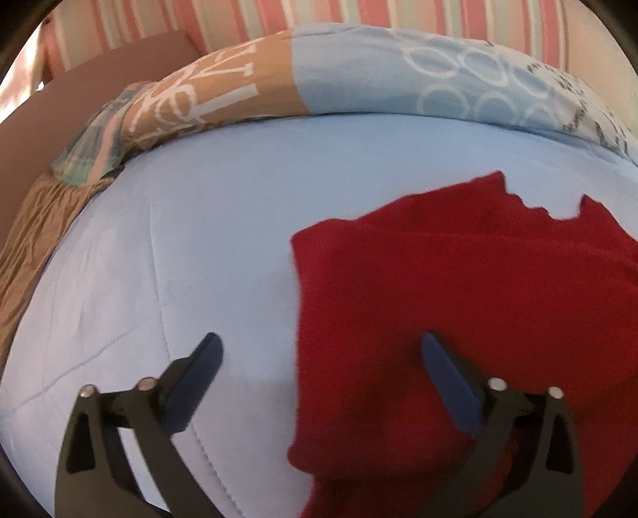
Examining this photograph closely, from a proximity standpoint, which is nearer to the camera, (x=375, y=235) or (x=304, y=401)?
(x=304, y=401)

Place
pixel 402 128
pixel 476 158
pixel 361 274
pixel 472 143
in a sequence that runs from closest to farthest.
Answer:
pixel 361 274, pixel 476 158, pixel 472 143, pixel 402 128

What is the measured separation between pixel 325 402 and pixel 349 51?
0.459 meters

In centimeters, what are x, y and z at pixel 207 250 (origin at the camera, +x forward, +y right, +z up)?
(20.0, -9.8, 1.0)

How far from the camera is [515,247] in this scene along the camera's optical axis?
12.1 cm

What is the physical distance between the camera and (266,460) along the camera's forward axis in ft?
0.304

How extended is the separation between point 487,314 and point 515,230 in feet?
0.273

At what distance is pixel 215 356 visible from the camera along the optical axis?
0.101 m

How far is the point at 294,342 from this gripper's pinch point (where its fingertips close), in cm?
1.9

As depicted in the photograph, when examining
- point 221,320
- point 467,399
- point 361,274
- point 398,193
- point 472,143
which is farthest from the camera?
point 472,143

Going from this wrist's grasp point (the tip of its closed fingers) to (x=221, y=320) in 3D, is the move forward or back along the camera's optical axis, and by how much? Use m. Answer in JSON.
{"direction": "forward", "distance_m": 0.022}

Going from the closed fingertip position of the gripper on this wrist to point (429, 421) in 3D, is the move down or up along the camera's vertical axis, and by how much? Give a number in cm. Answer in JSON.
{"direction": "down", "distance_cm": 3.8}

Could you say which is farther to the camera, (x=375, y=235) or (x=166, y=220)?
(x=166, y=220)

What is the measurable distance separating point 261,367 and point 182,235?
16.7 cm

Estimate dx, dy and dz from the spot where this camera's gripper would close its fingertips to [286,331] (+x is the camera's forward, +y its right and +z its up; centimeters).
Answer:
(1.0, -1.9, -0.6)

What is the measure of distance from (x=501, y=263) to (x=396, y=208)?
0.089m

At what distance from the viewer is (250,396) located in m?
0.117

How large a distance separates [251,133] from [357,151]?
0.221 meters

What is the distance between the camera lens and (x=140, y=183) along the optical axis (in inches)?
14.19

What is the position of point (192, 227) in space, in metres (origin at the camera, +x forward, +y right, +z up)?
(0.228, -0.130, 0.036)

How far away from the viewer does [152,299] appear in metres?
0.175

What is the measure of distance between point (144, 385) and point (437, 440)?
0.121m

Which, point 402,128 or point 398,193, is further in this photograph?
point 402,128

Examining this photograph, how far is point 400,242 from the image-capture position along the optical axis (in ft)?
0.459

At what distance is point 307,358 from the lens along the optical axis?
0.369ft

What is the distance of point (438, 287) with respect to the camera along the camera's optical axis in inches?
4.83

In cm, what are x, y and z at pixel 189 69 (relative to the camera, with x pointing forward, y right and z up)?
(38.5, -30.7, 45.5)
